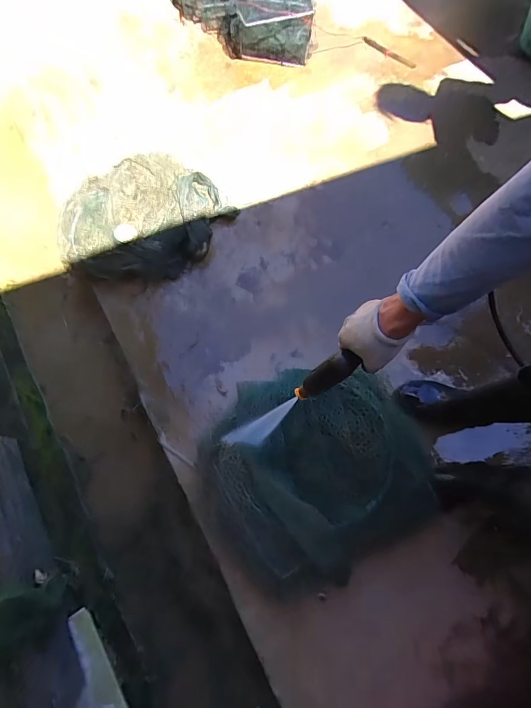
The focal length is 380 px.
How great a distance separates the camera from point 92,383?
1.232 meters

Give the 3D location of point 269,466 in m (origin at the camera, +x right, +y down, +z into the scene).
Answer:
(0.010, 0.270, 0.956)

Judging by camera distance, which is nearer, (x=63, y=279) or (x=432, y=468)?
(x=432, y=468)

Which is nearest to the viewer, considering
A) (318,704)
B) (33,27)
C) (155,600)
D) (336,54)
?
(318,704)

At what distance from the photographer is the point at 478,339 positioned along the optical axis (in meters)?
1.113

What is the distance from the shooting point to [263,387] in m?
1.038

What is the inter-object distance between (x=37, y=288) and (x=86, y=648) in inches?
41.49

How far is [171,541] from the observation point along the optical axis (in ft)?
3.601

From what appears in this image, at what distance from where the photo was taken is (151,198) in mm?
1129

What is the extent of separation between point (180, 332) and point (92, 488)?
507mm

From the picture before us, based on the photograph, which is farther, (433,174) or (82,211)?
(433,174)

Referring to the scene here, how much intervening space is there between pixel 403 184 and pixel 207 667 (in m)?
1.578

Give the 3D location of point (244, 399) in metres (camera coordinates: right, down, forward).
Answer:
(-0.057, 0.117, 1.031)

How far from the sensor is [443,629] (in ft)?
3.121

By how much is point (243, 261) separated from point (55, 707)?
1.125m

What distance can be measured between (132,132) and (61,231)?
638 mm

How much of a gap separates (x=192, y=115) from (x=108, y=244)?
0.791 m

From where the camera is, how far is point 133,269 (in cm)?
111.6

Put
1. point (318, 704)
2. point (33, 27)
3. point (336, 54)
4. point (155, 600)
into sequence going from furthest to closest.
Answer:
point (336, 54), point (33, 27), point (155, 600), point (318, 704)

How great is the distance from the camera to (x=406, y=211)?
126.4 centimetres

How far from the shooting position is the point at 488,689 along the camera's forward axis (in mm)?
922

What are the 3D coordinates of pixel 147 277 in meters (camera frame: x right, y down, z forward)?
(-0.362, -0.239, 1.149)
